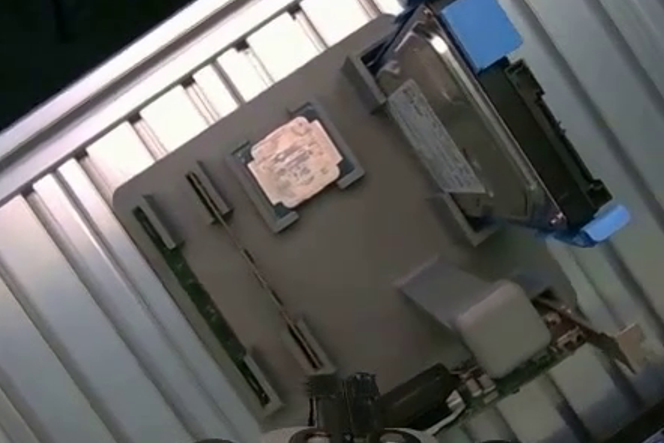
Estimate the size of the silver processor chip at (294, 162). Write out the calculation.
Real size ≈ 4.8 cm
Edge pixels: (260, 185), (329, 139)
Size in the image = √((329 - 260)² + (185 - 139)²) = 83 px
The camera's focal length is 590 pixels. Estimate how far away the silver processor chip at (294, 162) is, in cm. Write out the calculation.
Distance = focal length · real size / size in the image = 590 · 4.8 / 83 = 34.1 cm
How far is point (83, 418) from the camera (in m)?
0.362
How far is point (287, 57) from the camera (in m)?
0.364
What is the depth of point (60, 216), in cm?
36.2
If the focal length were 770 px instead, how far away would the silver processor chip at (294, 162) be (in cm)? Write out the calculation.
Distance = focal length · real size / size in the image = 770 · 4.8 / 83 = 44.5 cm
